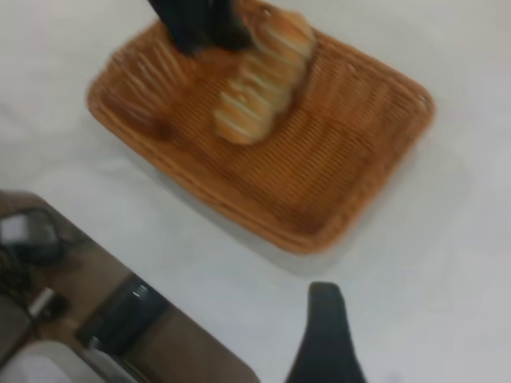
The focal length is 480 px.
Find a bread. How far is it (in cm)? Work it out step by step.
Pixel: (274, 67)
Opposite edges: (239, 68), (294, 89)
Size in the image = sqrt((294 - 239)^2 + (89 - 68)^2) = 59 px
Real size: about 6.2 cm
Distance from the camera = focal length * real size / size in the image = 480 * 6.2 / 59 = 50.4 cm
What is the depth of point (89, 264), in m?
1.399
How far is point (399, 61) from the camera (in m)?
0.555
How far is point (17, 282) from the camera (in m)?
1.338
